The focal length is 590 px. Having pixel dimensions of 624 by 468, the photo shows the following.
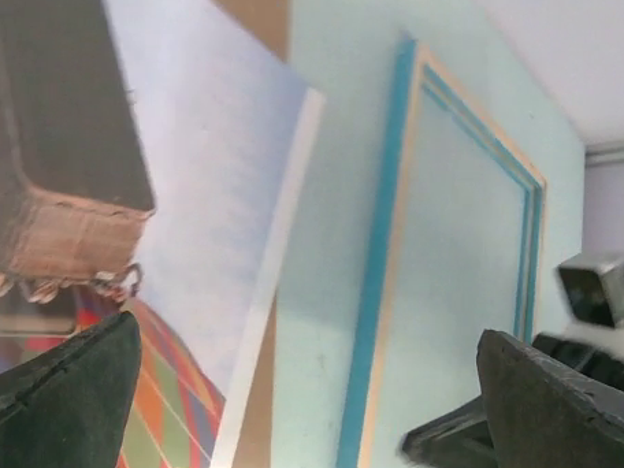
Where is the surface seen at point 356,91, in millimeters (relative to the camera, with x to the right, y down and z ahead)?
(37, -119, 501)

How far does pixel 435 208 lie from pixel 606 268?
254 mm

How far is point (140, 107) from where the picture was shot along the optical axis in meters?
0.339

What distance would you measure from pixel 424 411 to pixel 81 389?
0.486 meters

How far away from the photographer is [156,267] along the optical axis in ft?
1.106

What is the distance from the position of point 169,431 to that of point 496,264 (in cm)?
47.2

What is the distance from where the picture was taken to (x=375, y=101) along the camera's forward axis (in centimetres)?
52.2

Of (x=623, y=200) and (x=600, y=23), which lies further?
(x=623, y=200)

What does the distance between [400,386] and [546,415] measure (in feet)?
1.420

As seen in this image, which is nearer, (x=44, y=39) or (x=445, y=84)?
(x=44, y=39)

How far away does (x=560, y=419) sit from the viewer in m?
0.099

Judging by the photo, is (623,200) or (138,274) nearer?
(138,274)

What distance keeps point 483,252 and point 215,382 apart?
404mm

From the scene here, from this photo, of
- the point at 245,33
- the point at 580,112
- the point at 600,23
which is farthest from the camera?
the point at 580,112

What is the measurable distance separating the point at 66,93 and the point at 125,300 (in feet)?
0.367

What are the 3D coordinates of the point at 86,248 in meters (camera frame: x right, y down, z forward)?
(-0.118, 0.008, 0.307)

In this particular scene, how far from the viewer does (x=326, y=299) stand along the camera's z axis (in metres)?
0.453

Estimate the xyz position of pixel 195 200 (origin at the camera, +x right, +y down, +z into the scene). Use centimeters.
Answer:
(-7.2, -2.0, 36.3)

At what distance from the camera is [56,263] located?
0.294 m

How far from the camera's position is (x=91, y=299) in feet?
1.004

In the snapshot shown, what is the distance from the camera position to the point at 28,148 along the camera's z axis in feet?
0.947

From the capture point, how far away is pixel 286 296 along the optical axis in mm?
420

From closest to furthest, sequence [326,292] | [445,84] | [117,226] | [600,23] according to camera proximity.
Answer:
1. [117,226]
2. [326,292]
3. [445,84]
4. [600,23]
